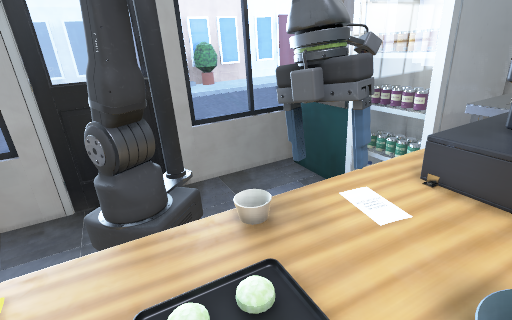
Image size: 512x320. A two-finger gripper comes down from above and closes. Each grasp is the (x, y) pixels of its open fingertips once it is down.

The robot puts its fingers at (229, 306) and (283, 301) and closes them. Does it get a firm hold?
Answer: Yes

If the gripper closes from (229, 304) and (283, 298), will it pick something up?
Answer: Yes

